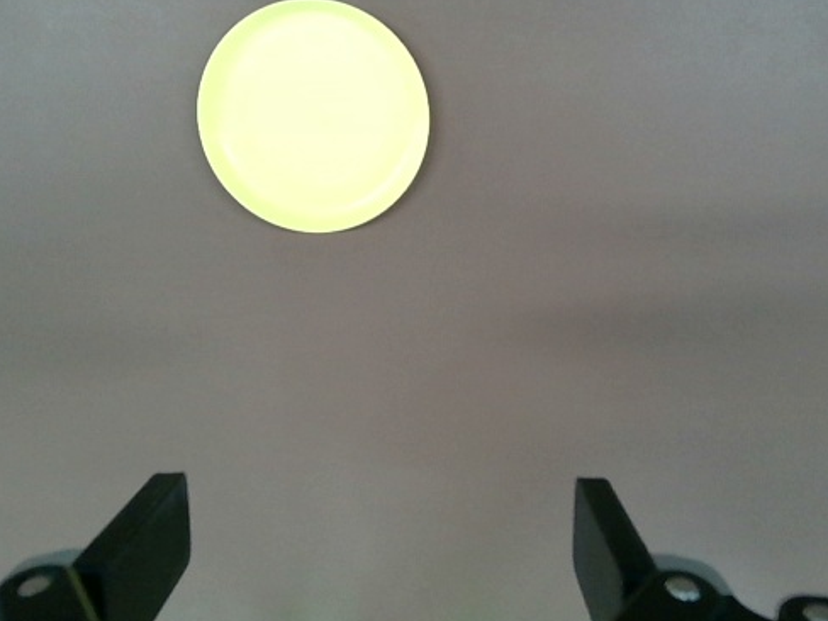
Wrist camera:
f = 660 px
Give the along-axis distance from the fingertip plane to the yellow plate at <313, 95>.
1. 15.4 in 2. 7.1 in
1
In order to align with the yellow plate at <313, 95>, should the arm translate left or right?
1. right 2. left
2
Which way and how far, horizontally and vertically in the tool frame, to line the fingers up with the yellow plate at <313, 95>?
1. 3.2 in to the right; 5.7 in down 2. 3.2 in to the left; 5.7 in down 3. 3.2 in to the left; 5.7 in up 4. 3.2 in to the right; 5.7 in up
3
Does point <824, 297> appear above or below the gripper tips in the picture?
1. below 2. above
2
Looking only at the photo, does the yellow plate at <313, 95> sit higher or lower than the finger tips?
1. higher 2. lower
1
